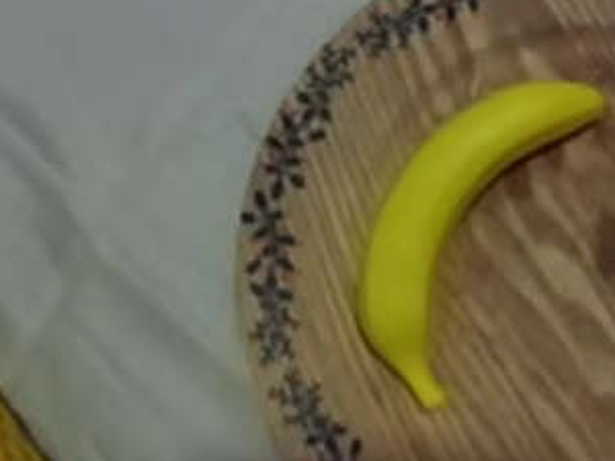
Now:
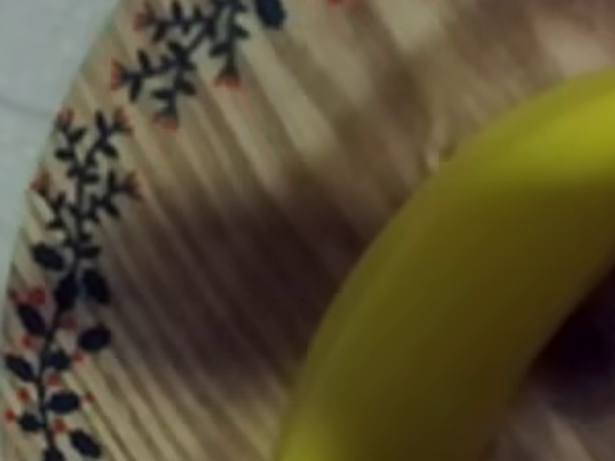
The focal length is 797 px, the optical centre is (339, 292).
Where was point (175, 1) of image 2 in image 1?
[386, 13]
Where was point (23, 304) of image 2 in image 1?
[283, 116]
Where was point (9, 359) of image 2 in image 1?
[268, 139]
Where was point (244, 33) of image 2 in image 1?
[411, 31]
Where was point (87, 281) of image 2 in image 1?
[319, 112]
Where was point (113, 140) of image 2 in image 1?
[346, 59]
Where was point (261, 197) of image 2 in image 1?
[404, 92]
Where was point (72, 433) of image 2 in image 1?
[290, 175]
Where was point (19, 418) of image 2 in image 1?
[263, 166]
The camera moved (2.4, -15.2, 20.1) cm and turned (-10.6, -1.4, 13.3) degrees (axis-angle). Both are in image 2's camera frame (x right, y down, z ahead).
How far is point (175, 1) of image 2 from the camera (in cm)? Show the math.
Match in image 1: (386, 13)
Lens distortion: too large to triangulate
Estimated depth: about 14.9 cm
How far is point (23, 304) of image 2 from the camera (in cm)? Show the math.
Match in image 1: (283, 116)
Lens distortion: too large to triangulate
Estimated depth: about 16.7 cm
